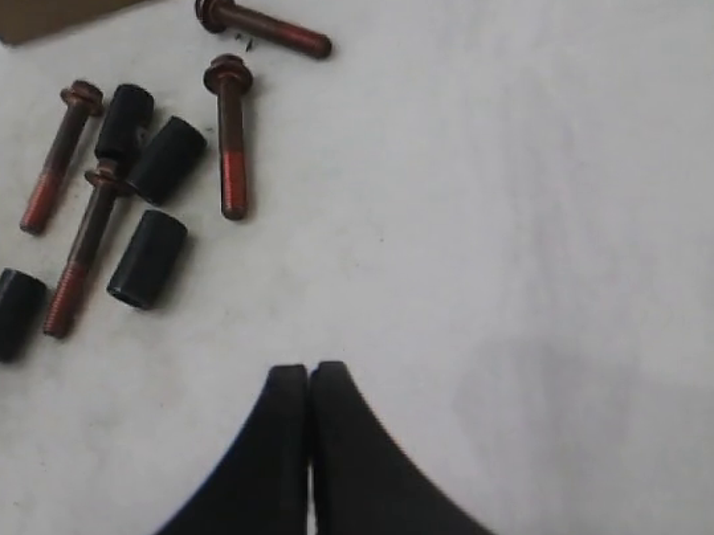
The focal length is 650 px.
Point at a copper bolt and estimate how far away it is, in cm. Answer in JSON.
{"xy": [84, 99], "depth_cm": 29.8}
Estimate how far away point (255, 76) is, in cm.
27.4
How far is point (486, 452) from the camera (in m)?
0.168
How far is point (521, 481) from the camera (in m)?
0.161
